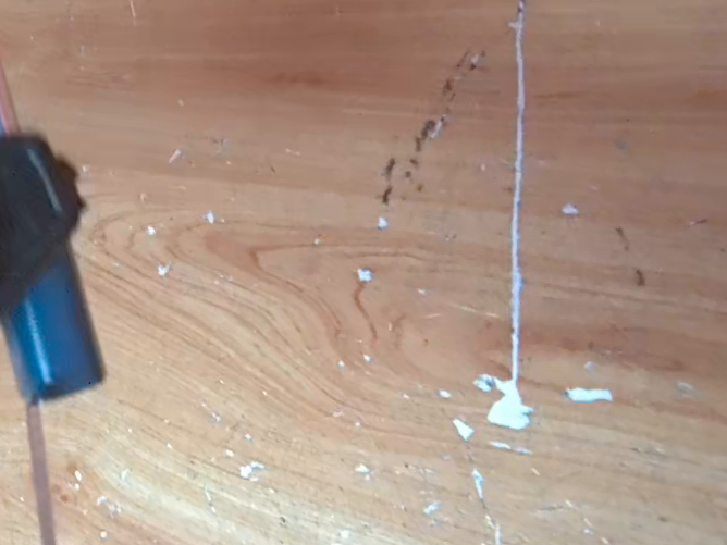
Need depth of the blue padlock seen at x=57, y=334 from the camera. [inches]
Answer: 3.9 inches.
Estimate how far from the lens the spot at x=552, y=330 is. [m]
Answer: 0.258 metres.
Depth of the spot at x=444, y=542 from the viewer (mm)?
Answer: 249 millimetres.
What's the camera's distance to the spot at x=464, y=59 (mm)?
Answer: 285 millimetres.
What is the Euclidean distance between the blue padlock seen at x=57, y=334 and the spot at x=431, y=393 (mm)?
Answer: 174 millimetres.
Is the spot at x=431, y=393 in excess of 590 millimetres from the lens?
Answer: Nope.
